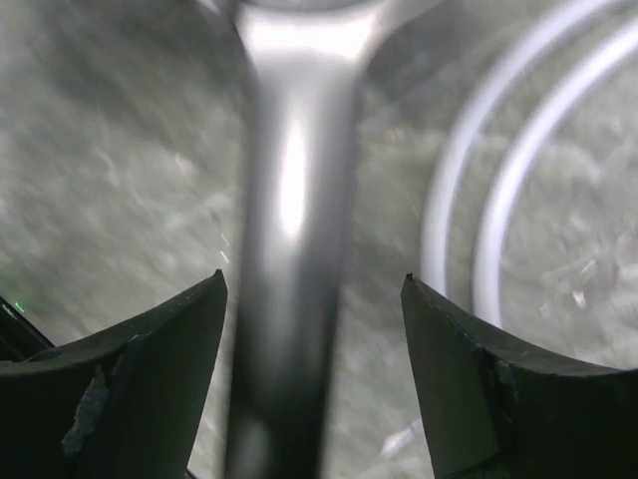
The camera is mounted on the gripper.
(1) When you look at this picture and think about how far things are from the camera, which would you say is nearer, the point at x=206, y=326 or the point at x=154, y=326?
Solution: The point at x=154, y=326.
(2) Guess how far the point at x=398, y=237 is from the lens.
Solution: About 8.9in.
(3) Can you tell how far the point at x=111, y=111 is from the camera?
Solution: About 9.3in.
(4) How far from the camera would you say the point at x=82, y=254 is?
Solution: About 9.9in.
(5) How far apart are the point at x=206, y=326 and the point at x=398, y=237 in real space, point to point?
Solution: About 5.2in.
(6) Distance from the point at x=111, y=111 to the point at x=160, y=44?
Solution: About 2.0in.
(7) Report the depth value at the point at x=160, y=44.
Solution: About 9.0in.
(8) Tell me the distance from the viewpoint to the point at x=407, y=208.
Solution: About 8.8in.
